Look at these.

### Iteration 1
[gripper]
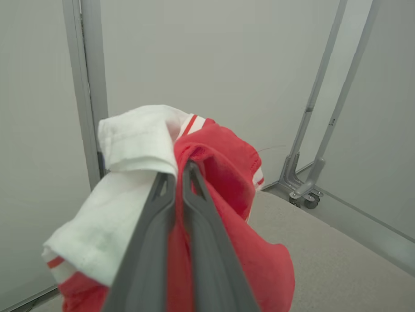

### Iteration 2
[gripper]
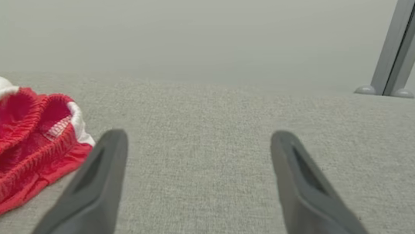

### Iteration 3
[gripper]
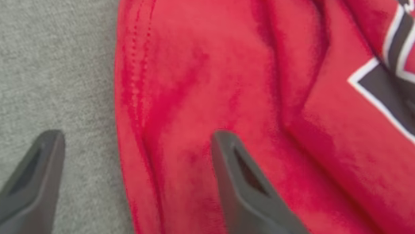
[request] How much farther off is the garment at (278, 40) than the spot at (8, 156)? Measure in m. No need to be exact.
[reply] 0.04
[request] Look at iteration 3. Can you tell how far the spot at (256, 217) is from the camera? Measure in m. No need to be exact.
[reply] 0.08
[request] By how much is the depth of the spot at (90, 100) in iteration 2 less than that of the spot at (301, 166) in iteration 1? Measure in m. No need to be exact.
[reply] 0.81
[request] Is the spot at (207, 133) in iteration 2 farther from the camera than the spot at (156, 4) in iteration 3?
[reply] Yes.
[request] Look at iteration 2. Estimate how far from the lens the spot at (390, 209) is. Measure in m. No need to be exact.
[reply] 0.24
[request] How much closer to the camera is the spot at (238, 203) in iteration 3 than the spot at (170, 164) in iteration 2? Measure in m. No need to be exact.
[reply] 0.19
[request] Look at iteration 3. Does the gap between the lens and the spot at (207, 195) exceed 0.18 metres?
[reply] No.
